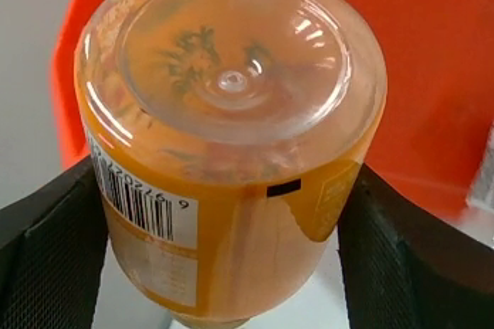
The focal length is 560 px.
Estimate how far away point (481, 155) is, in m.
0.505
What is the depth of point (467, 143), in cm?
49.0
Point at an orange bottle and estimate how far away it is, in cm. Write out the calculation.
Location: (229, 75)
Endpoints: (97, 171), (384, 102)
Size in pixels = sqrt((384 - 97)^2 + (171 - 102)^2) = 295 px
True size ≈ 5.7 cm
Distance = focal length * true size / size in pixels = 560 * 5.7 / 295 = 10.8 cm
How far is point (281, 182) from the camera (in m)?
0.092
